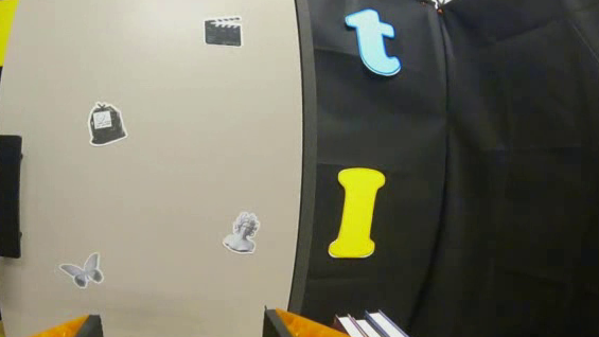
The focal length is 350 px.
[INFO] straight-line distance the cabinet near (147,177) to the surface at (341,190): 28.5in
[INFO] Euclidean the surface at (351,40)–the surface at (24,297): 42.5in
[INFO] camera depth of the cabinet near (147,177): 12.6in
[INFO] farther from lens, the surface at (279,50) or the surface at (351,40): the surface at (351,40)
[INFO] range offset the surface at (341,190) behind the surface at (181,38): 25.5in
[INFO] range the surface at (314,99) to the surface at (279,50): 2.9in
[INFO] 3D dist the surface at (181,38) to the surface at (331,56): 28.5in
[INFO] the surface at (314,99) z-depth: 14.8in
